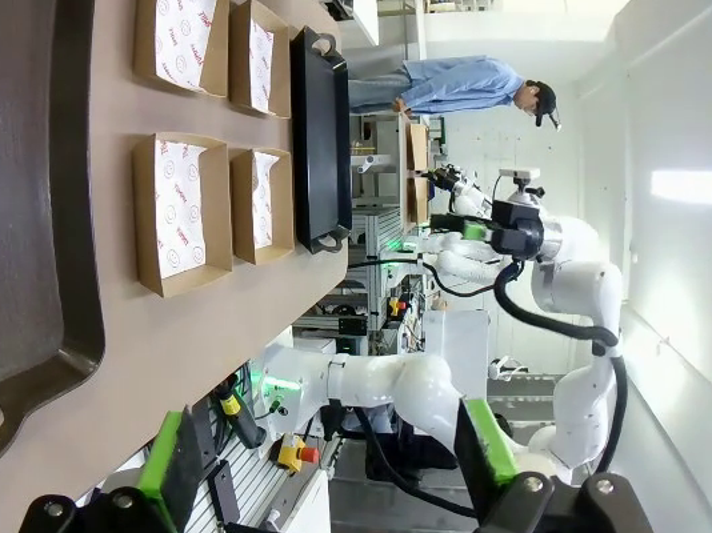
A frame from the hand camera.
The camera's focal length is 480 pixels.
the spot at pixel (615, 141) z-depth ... 3.9 m
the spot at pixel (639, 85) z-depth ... 3.3 m
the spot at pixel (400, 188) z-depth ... 2.5 m
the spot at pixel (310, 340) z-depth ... 2.5 m
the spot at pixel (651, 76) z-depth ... 3.1 m
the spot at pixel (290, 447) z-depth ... 1.1 m
